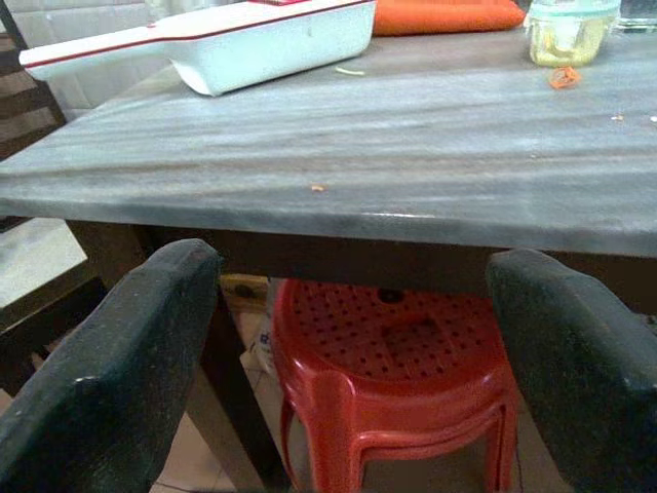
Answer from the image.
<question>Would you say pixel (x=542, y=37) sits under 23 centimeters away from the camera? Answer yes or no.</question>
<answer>No</answer>
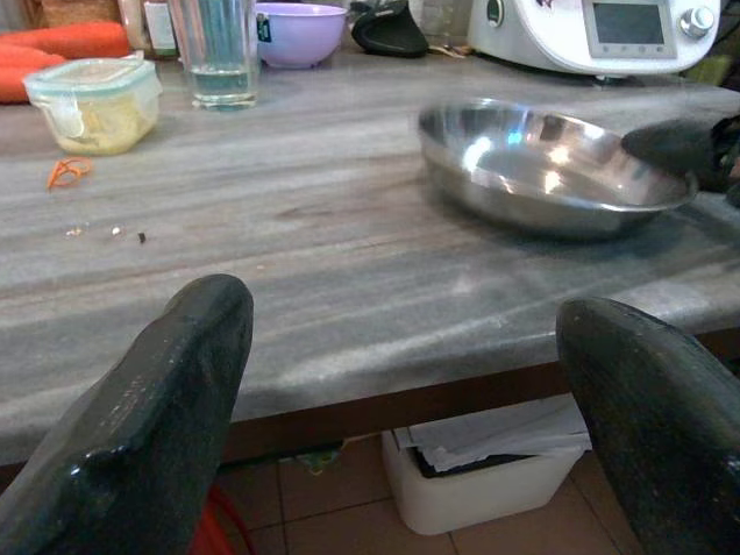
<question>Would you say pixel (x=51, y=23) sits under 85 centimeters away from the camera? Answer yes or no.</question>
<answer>Yes</answer>
